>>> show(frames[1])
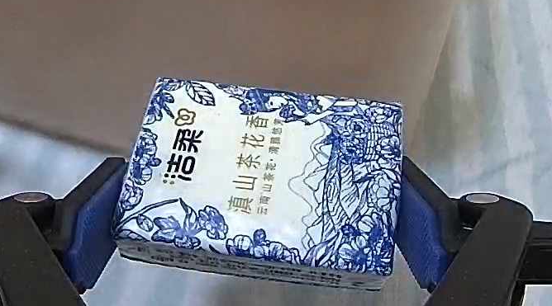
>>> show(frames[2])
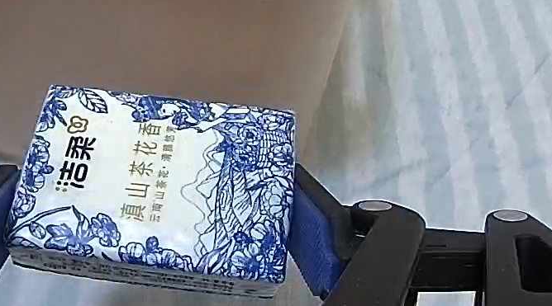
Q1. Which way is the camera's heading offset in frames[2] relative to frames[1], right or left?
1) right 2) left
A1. 1

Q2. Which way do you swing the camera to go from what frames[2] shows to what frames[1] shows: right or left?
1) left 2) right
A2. 1

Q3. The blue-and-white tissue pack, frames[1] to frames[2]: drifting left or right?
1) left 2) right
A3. 1

